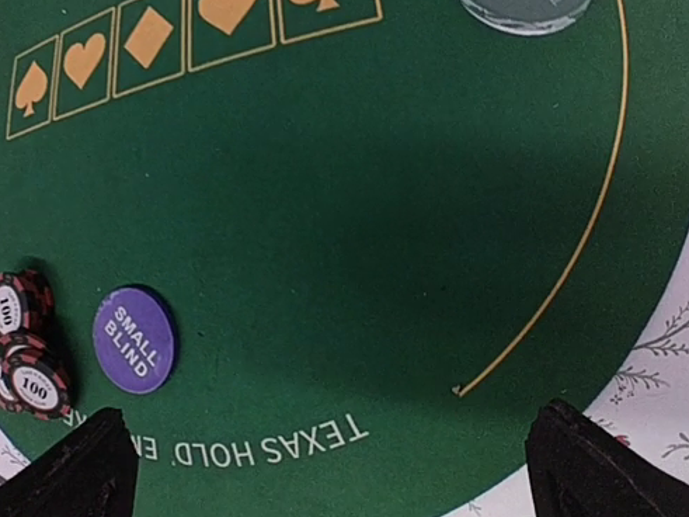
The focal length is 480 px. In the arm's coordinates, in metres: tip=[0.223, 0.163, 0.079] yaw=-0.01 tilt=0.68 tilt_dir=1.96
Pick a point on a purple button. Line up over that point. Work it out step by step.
Purple button: at (135, 339)
Going straight down, the gripper lands at: (389, 375)
Offset right in the image ≈ -0.106 m
Offset up in the image ≈ 0.009 m
Image right, in the arm's axes = (cos(yaw), sin(yaw)) = (cos(-0.01), sin(-0.01)) = (1.000, -0.010)
Image up, in the arm's axes = (-sin(yaw), cos(yaw)) = (0.010, 1.000)
Move = offset right × image right + offset up × image up = -0.106 × (1.000, -0.010) + 0.009 × (0.010, 1.000) = (-0.106, 0.010) m
New position = tip + move = (0.223, 0.163) + (-0.106, 0.010) = (0.117, 0.173) m
Length of the move = √((-0.106)² + 0.010²) = 0.106 m
Lined up before the move (within 0.02 m)? 0.106 ≥ 0.02, so no
